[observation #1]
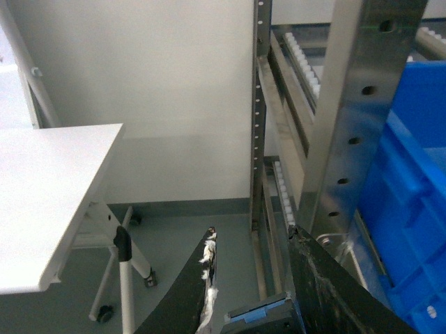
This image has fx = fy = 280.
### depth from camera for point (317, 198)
The camera is 316 millimetres from point (317, 198).

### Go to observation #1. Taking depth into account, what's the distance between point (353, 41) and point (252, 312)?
About 203 millimetres apart.

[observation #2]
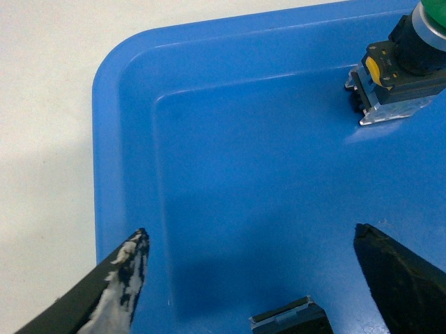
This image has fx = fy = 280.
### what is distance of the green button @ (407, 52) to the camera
Roughly 123 millimetres.

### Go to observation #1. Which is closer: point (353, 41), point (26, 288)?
Looks like point (353, 41).

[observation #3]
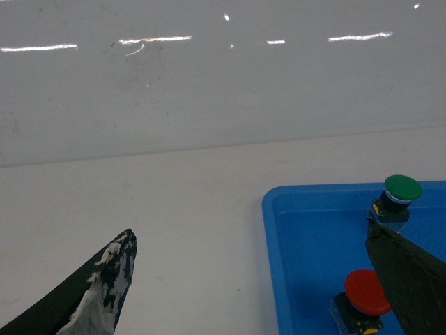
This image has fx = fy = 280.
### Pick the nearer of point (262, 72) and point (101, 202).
It's point (101, 202).

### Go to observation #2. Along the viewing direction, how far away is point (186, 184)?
It's about 153 millimetres away.

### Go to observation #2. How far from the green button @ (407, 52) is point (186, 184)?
About 121 millimetres, straight-line.

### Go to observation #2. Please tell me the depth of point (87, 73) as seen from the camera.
Approximately 178 millimetres.

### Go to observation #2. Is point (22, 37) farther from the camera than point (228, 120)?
yes

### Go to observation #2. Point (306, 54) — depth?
I'd say 169 millimetres.

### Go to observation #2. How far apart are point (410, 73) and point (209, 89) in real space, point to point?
Best guess: 106 millimetres.

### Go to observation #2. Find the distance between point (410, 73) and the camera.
About 130 millimetres from the camera.

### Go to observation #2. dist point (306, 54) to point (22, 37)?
My estimate is 194 millimetres.

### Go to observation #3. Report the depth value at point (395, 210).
326 millimetres or so.

